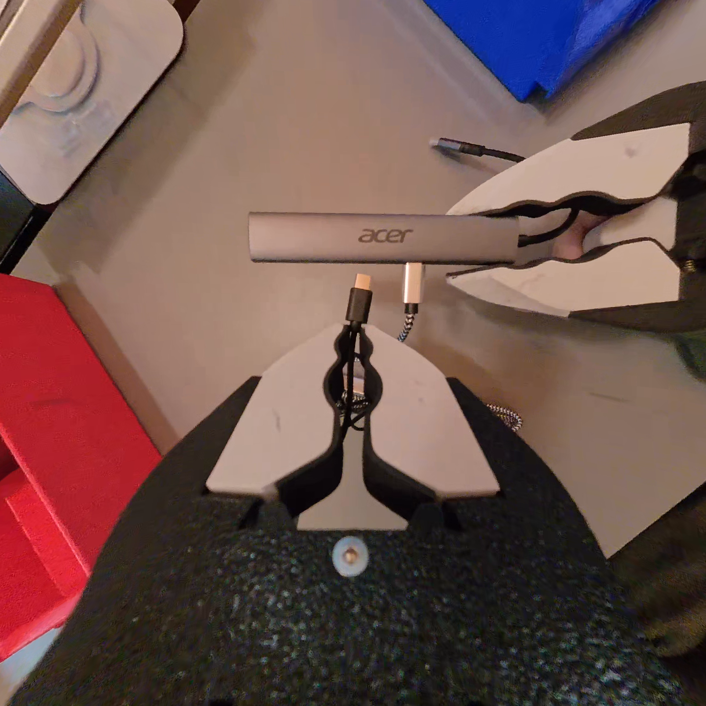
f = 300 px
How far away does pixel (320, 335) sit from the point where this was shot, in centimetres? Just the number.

11.6

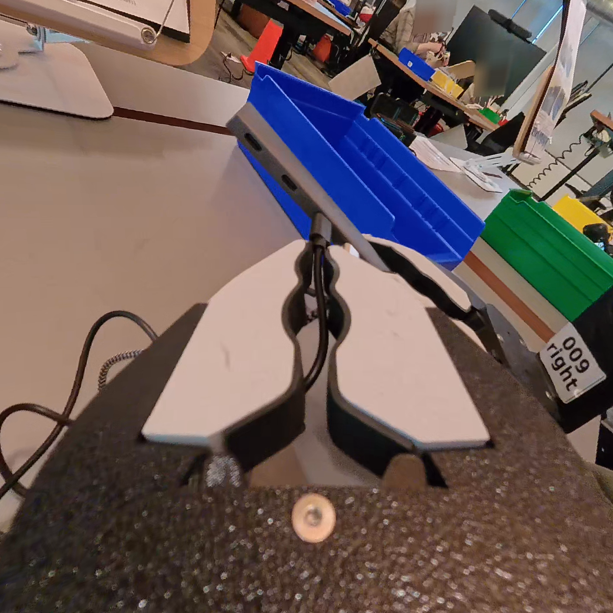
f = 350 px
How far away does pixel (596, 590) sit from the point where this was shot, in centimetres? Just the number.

4.8

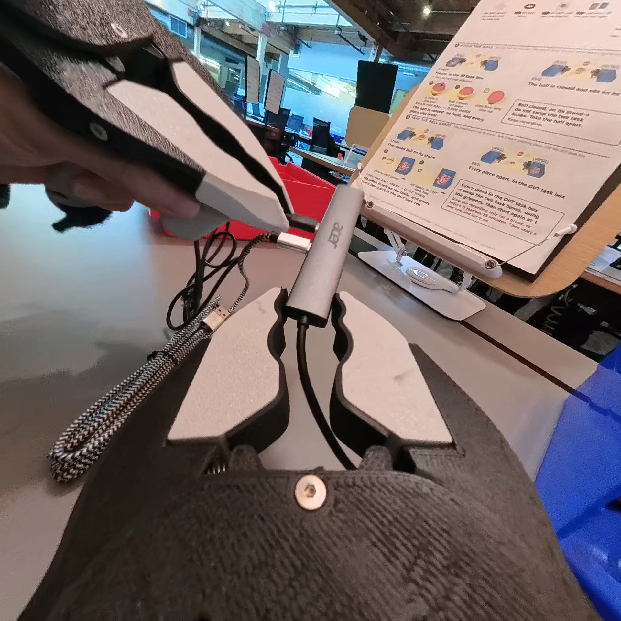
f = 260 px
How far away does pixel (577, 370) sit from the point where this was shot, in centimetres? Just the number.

38.9

